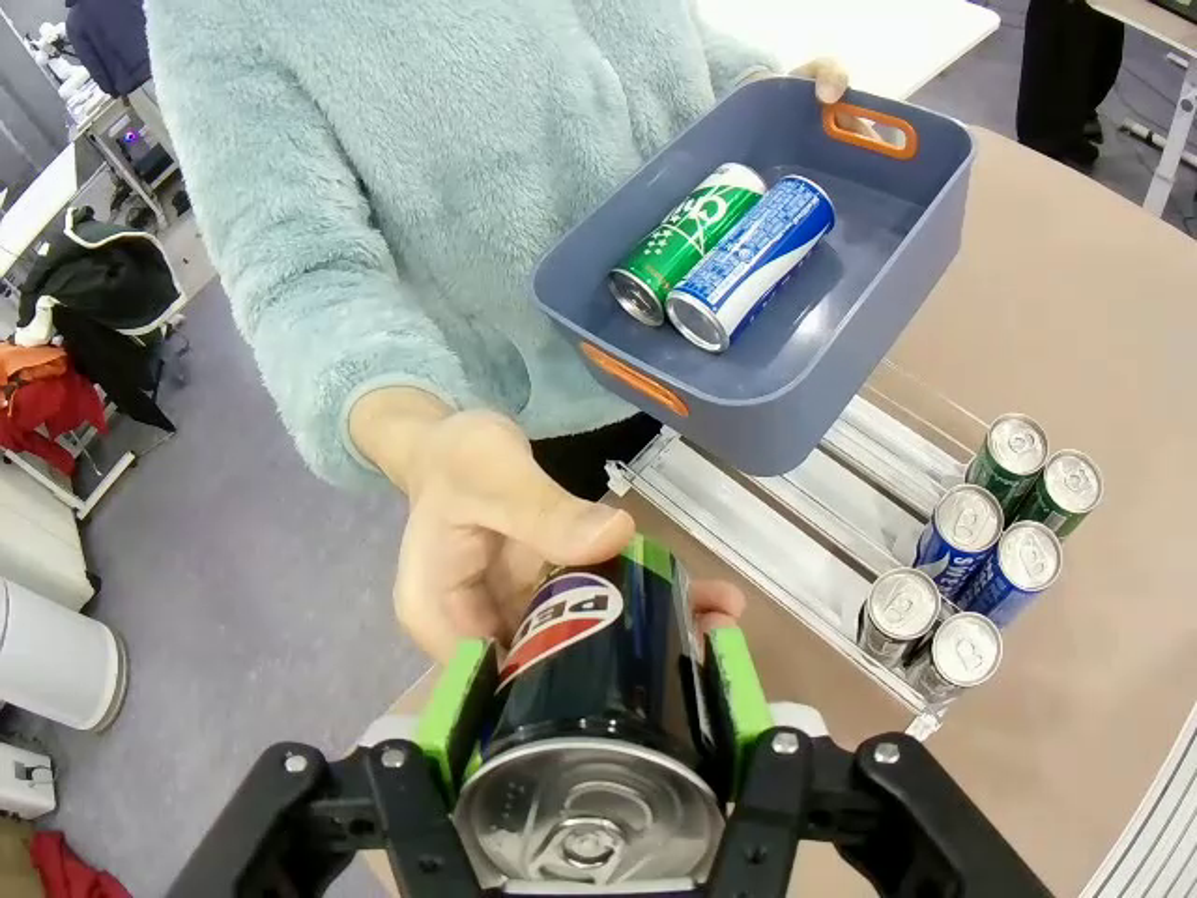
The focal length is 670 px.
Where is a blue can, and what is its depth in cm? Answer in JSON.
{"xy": [741, 272], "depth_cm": 40.4}
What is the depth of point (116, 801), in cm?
153.8
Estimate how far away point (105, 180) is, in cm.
372.1
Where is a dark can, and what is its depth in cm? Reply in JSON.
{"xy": [588, 790], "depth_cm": 10.0}
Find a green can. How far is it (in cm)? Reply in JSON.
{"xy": [717, 204], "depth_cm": 43.8}
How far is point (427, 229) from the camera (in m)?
0.461
